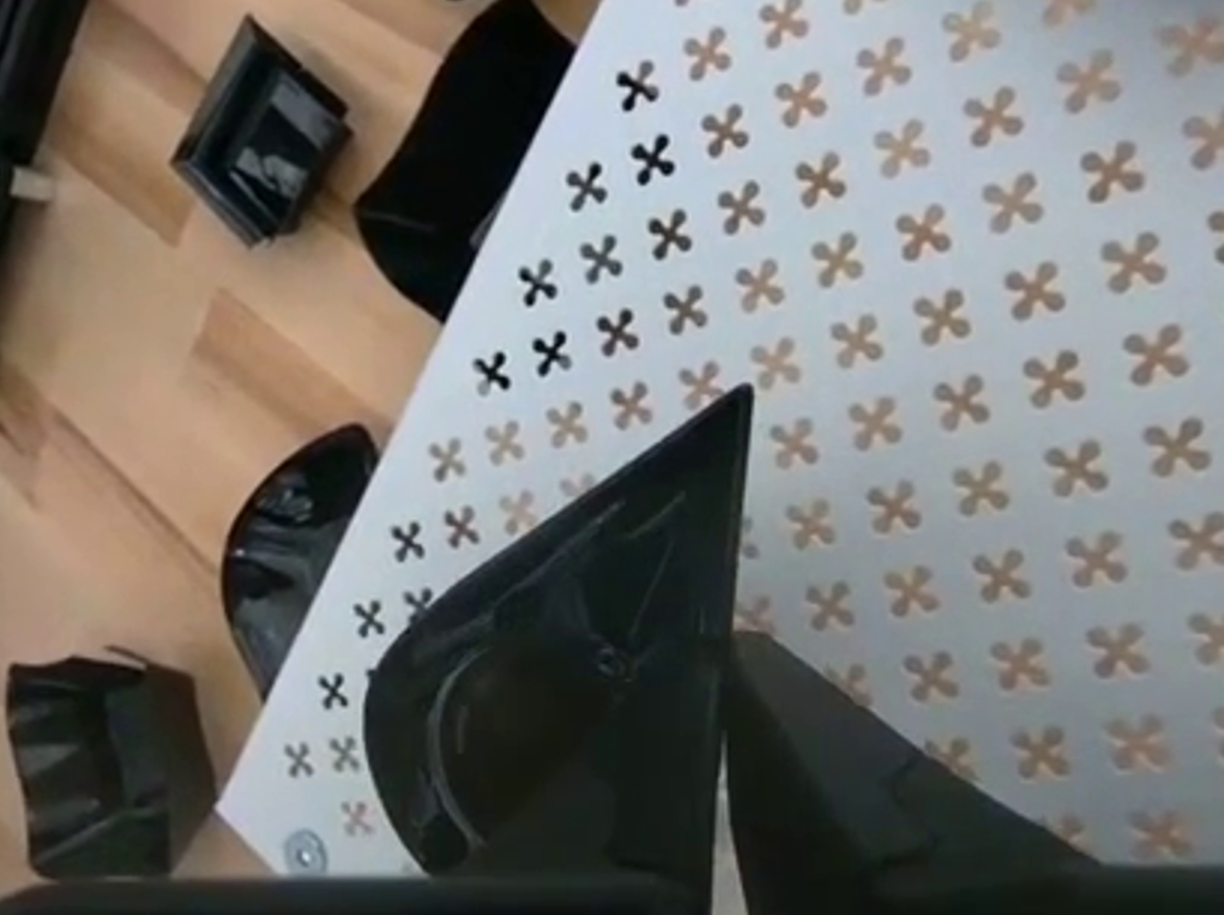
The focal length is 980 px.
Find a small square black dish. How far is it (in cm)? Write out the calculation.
Pixel: (267, 133)
Endpoints: (217, 212), (305, 65)
Size in the image = sqrt((305 - 217)**2 + (212 - 65)**2) = 171 px
Real size ~ 6.1 cm
Distance = focal length * real size / size in the image = 980 * 6.1 / 171 = 35.0 cm
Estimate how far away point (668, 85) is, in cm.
13.7
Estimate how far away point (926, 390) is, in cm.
12.3
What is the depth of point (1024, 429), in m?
0.12
